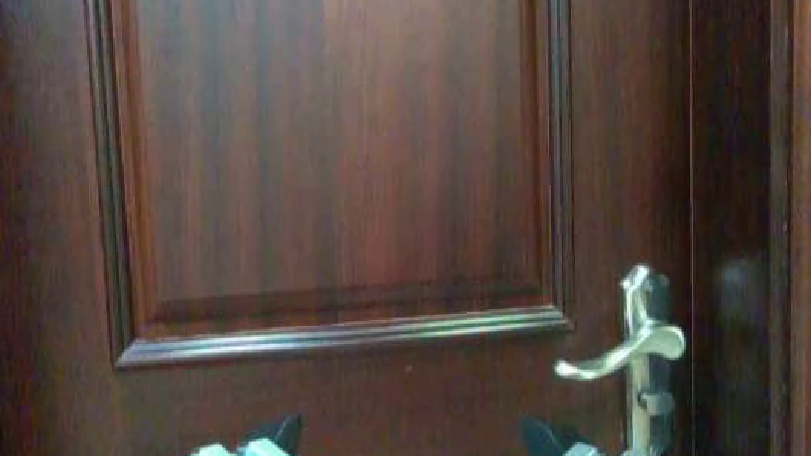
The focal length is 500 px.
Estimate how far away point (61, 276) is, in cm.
46.4
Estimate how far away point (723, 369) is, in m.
0.431
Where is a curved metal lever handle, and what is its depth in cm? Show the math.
Position in the image: (654, 338)
Endpoints: (554, 368), (683, 335)
Span in pixels = √((683 - 554)² + (368 - 335)²) = 133 px
True span ≈ 11.4 cm
Depth = focal length × true span / span in pixels = 500 × 11.4 / 133 = 42.9 cm
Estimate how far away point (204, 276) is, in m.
0.471
